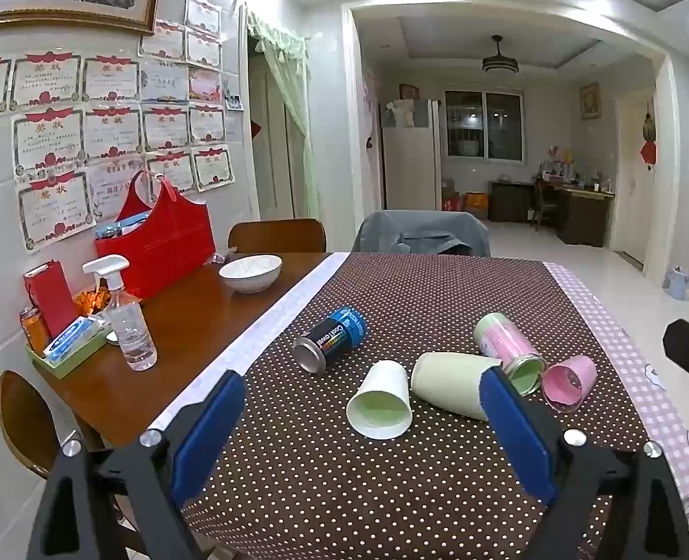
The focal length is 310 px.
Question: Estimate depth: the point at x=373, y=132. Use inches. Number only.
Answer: 124.3

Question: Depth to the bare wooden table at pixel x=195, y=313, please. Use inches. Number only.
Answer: 27.0

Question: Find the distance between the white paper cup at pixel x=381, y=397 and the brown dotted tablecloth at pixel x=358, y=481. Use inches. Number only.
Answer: 4.1

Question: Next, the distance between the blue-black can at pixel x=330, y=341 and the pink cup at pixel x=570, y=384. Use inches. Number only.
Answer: 13.5

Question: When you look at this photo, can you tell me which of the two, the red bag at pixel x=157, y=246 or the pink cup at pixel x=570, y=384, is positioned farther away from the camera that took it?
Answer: red bag

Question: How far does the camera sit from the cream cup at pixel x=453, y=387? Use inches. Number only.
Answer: 13.0

